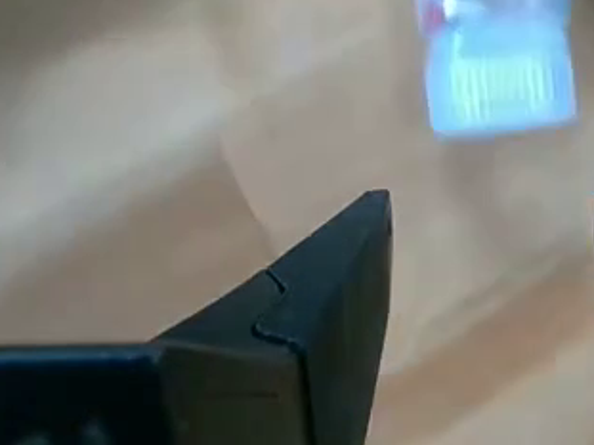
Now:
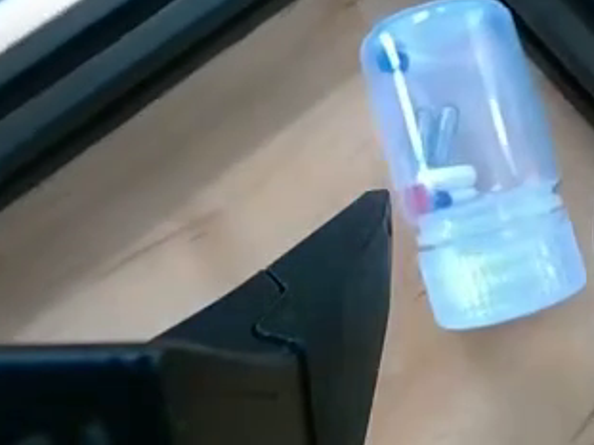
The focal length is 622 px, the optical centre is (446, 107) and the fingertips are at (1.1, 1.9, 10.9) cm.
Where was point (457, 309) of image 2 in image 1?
[454, 115]
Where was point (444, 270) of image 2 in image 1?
[447, 74]
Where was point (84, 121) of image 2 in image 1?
out of view
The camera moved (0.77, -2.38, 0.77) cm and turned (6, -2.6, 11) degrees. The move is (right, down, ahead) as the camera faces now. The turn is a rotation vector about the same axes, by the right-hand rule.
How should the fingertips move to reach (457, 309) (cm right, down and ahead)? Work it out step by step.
In image 1: (454, 115)
Lens distortion: small
Without the rotation = (454, 115) rotated by (-6, 2.6, -11) degrees = (490, 176)
Parallax in y = 176 − 309 = -133 px
Pixels from centre = 176 − 107 = 69 px
Depth = (focal length × move down − pixels from centre × move ahead) ÷ parallax = (622 × (-2.38) − 69 × 0.77) ÷ (-133) = (-1480.36 − 53.13) ÷ (-133) = -1533.49 ÷ (-133) = 11.5 cm
Right of the camera = (x − centre x) × depth ÷ focal length = (457 − 446) × 11.5 ÷ 622 = 0.2 cm
Down from the camera = (y − centre y) × depth ÷ focal length = (309 − 107) × 11.5 ÷ 622 = 3.7 cm
Offset = (right, down, depth) − fingertips = (0.2, 3.7, 11.5) − (1.1, 1.9, 10.9) = (-0.9, 1.8, 0.6) cm
Between the fingers? no
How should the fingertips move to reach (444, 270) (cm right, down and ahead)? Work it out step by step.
In image 1: (447, 74)
Lens distortion: small
Without the rotation = (447, 74) rotated by (-6, 2.6, -11) degrees = (475, 137)
Parallax in y = 137 − 270 = -133 px
Pixels from centre = 137 − 107 = 30 px
Depth = (focal length × move down − pixels from centre × move ahead) ÷ parallax = (622 × (-2.38) − 30 × 0.77) ÷ (-133) = (-1480.36 − 23.1) ÷ (-133) = -1503.46 ÷ (-133) = 11.3 cm
Right of the camera = (x − centre x) × depth ÷ focal length = (444 − 446) × 11.3 ÷ 622 = 0.0 cm
Down from the camera = (y − centre y) × depth ÷ focal length = (270 − 107) × 11.3 ÷ 622 = 3.0 cm
Offset = (right, down, depth) − fingertips = (0.0, 3.0, 11.3) − (1.1, 1.9, 10.9) = (-1.1, 1.1, 0.4) cm
Between the fingers? maybe
